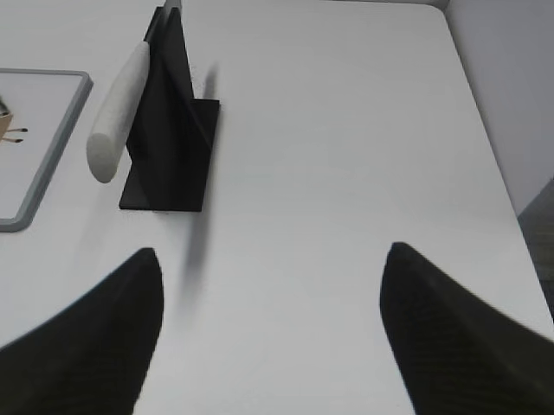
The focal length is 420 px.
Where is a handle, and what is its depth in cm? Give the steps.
Pixel: (117, 107)
Endpoints: (101, 104), (134, 115)
Apparent size = √((134 - 101)² + (115 - 104)²) = 35 px
Actual size ≈ 2.2 cm
Depth = focal length · actual size / apparent size = 420 · 2.2 / 35 = 26.4 cm
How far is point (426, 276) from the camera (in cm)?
9.7
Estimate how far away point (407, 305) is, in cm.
10.3
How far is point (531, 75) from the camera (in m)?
0.426
